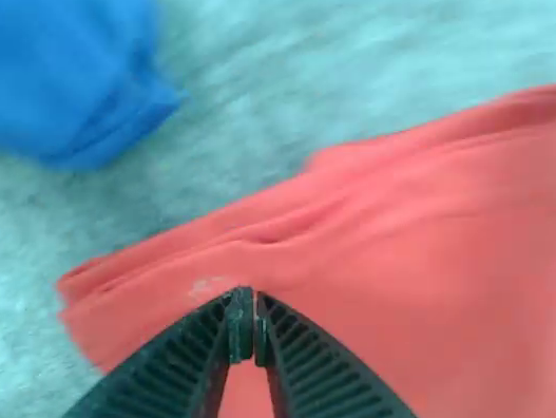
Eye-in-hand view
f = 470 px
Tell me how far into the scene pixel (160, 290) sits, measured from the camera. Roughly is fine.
That's 0.15m.
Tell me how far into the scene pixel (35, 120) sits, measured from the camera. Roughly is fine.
That's 0.12m.
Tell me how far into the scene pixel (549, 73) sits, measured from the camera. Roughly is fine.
That's 0.15m.
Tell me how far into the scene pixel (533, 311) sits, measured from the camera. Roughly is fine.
That's 0.15m.
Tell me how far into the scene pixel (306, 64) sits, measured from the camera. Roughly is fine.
That's 0.15m.
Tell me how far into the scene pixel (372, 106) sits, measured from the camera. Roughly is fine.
That's 0.15m.
